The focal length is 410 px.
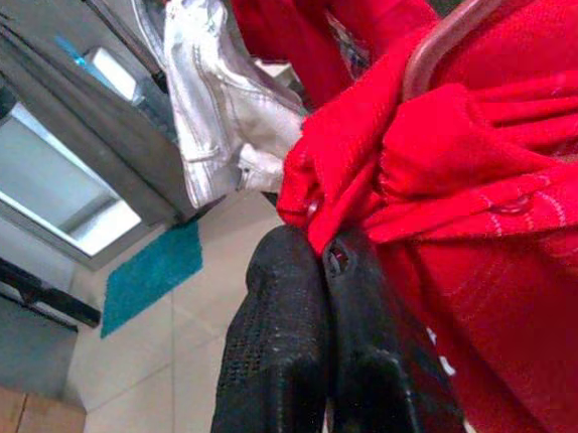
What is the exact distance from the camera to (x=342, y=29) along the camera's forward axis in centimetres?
46.6

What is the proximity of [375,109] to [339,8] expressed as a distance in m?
0.407

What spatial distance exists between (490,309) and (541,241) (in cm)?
2.1

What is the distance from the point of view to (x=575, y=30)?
83 mm

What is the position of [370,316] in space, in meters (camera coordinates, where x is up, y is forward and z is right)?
(-0.016, 0.064, 0.013)

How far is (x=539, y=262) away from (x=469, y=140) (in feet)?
0.117

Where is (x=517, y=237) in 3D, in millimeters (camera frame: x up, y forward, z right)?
(-4, 87, 48)

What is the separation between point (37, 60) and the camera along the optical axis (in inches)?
42.58

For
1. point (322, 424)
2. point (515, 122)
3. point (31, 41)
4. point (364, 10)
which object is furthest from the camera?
point (31, 41)

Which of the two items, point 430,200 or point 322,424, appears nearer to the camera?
point 322,424

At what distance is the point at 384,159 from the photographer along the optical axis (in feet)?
0.287

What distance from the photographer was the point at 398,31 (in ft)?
1.290

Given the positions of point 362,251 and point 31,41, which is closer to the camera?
point 362,251

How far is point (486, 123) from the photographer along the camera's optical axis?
0.268 feet

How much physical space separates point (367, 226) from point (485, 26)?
46mm

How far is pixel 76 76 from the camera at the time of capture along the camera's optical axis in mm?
1132

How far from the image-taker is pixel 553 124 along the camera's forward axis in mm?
87

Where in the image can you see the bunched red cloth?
(437, 145)
